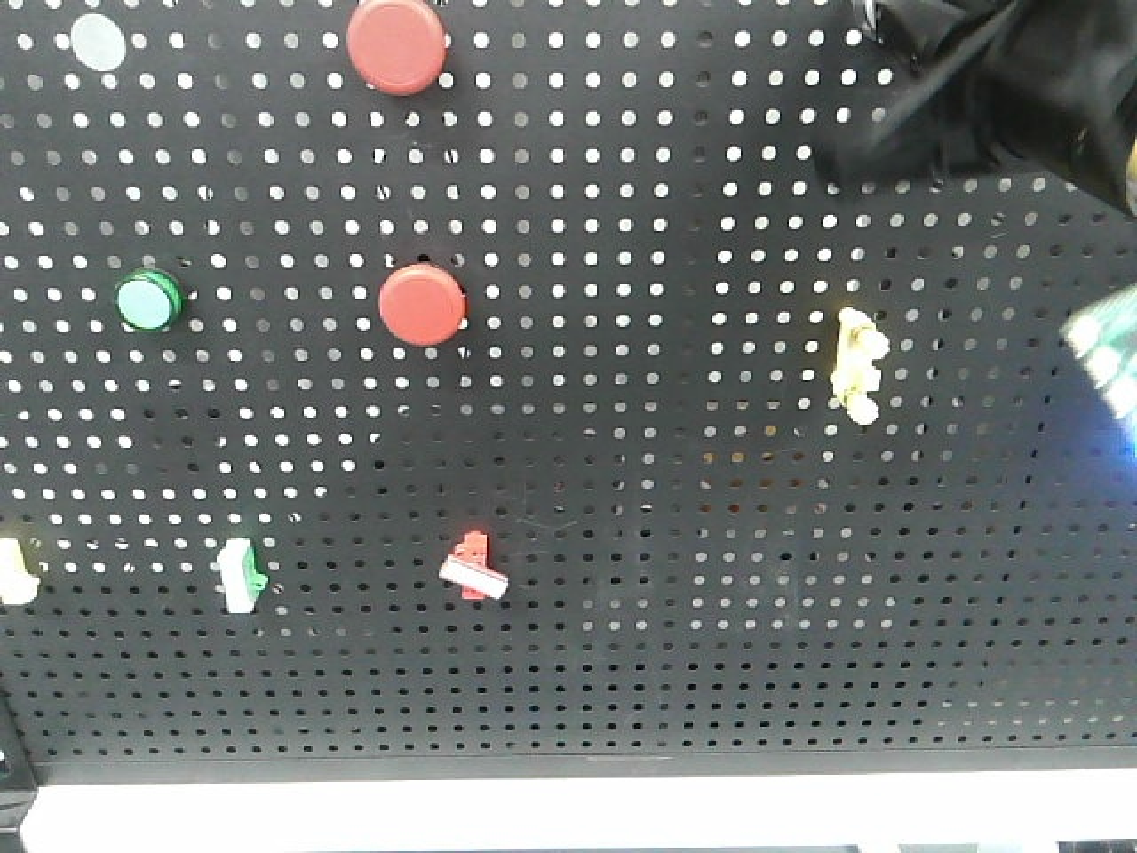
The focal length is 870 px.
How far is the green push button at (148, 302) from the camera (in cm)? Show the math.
Real span ≈ 2.7 cm
Edge pixels: (148, 272), (148, 331)
Apparent span = 331 − 272 = 59 px
Depth = focal length × real span / apparent span = 870 × 2.7 / 59 = 39.8 cm
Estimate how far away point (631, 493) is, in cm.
47.3
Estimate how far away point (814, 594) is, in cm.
50.3
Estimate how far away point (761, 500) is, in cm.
47.3
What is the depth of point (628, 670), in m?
0.525
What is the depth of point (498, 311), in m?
0.424
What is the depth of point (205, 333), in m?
0.426
